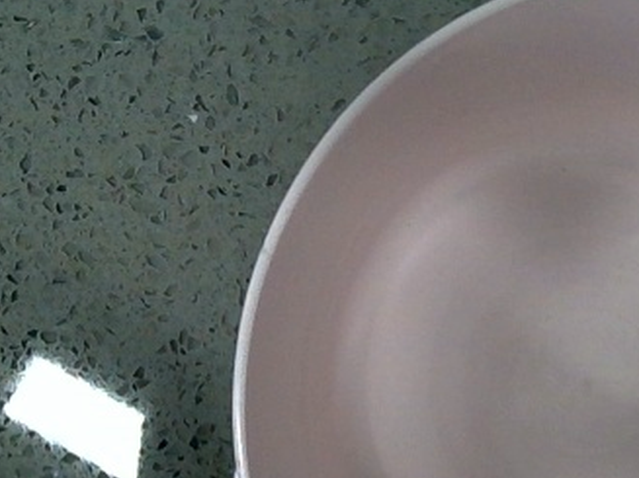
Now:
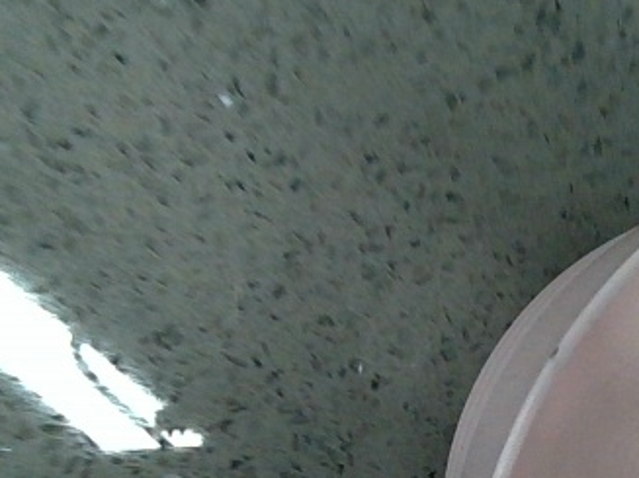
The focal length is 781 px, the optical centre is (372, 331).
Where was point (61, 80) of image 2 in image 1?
[47, 132]
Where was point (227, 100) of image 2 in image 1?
[194, 117]
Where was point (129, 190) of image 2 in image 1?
[123, 215]
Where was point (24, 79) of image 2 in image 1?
[15, 137]
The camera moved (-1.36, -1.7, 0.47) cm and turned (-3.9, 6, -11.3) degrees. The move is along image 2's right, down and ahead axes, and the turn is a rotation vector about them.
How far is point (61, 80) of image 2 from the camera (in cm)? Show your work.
Match in image 1: (47, 132)
Lens distortion: small
Without the rotation = (47, 132) rotated by (3.9, -6, 11.3) degrees = (-7, -10)
Shift in y = -10 − 80 = -90 px
Pixels from centre = -10 − 331 = -341 px
Depth = (focal length × move down − pixels from centre × move ahead) / shift = (781 × (-1.7) − (-341) × 0.47) / (-90) = (-1327.7 − (-160.27)) / (-90) = -1167.43 / (-90) = 13.0 cm
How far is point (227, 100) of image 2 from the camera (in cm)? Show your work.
Match in image 1: (194, 117)
Lens distortion: small
Without the rotation = (194, 117) rotated by (3.9, -6, 11.3) degrees = (155, 11)
Shift in y = 11 − 100 = -89 px
Pixels from centre = 11 − 331 = -320 px
Depth = (focal length × move down − pixels from centre × move ahead) / shift = (781 × (-1.7) − (-320) × 0.47) / (-89) = (-1327.7 − (-150.4)) / (-89) = -1177.3 / (-89) = 13.2 cm
